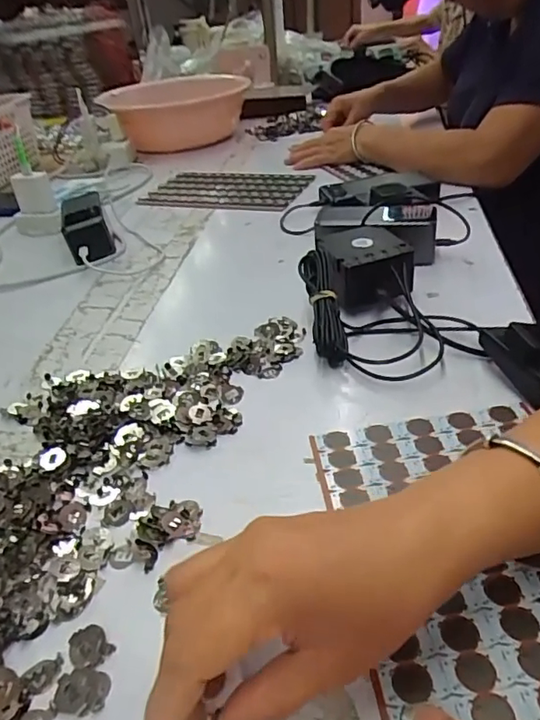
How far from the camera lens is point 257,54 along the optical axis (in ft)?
5.291

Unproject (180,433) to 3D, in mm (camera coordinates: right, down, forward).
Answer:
(-67, 55, 406)

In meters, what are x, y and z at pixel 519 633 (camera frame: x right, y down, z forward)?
(0.121, 0.133, 0.264)

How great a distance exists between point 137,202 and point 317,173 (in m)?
0.298

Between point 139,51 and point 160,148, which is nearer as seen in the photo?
point 160,148

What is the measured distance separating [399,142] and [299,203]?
0.192m

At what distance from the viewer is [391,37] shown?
83.26 inches

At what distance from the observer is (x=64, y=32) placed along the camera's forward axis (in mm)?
1531

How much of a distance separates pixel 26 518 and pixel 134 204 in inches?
24.88

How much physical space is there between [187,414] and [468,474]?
0.223 meters

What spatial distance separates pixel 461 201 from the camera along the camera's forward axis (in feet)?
2.340

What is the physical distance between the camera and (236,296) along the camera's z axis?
2.009 ft

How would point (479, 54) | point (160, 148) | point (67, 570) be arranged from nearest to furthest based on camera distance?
point (67, 570) → point (479, 54) → point (160, 148)

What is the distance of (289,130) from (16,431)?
0.959m

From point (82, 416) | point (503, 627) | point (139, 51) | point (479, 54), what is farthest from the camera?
point (139, 51)

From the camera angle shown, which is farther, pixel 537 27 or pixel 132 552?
pixel 537 27

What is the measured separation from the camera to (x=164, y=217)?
2.642 feet

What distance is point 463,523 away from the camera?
231 millimetres

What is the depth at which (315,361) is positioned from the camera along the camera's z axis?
465 mm

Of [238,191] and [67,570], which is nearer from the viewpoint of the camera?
[67,570]

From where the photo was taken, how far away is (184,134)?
1163 millimetres

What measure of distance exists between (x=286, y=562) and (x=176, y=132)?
1.113 m

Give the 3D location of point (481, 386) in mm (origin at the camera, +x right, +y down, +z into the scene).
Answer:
(165, 20, 424)
